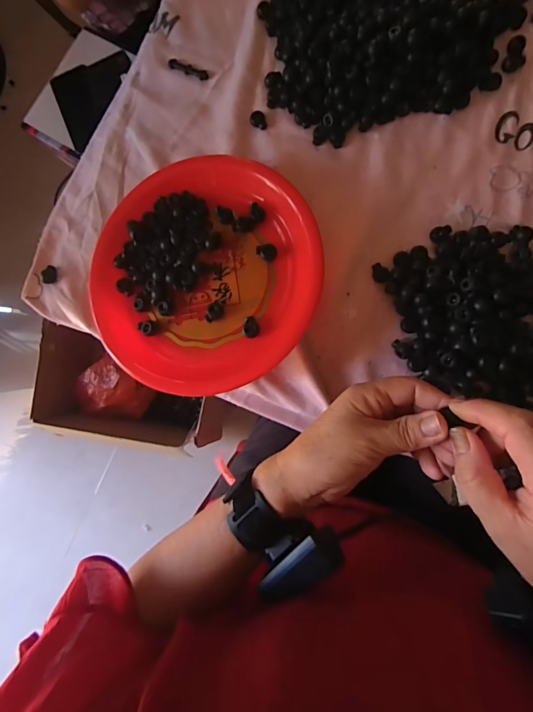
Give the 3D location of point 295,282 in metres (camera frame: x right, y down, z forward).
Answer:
(0.031, -0.081, 0.378)

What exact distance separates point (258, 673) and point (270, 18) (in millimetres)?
621

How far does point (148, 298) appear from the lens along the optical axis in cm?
40.8

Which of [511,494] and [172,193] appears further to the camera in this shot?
[172,193]

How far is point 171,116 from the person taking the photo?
0.423 metres

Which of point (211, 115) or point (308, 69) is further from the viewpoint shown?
point (211, 115)

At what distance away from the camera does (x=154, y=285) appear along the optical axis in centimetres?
40.2

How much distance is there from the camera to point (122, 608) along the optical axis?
0.314m

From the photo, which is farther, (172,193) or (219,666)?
(172,193)

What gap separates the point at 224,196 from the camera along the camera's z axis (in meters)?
0.398

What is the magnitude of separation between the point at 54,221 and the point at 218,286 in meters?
0.233

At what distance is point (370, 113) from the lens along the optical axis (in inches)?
15.11

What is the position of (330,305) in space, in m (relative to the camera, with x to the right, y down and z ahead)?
(0.072, -0.062, 0.411)

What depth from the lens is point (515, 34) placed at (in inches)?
14.56

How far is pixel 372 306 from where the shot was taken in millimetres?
403

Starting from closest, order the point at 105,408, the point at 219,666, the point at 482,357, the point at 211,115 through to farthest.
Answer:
the point at 219,666 < the point at 482,357 < the point at 211,115 < the point at 105,408

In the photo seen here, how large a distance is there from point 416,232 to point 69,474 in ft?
3.032

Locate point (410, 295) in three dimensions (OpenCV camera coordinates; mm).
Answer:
(151, -67, 378)

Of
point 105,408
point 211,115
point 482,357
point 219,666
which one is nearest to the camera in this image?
point 219,666

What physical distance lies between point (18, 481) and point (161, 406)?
418 millimetres

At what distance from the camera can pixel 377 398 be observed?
285mm

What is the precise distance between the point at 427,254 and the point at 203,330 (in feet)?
0.847

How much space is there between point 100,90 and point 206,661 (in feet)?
2.489
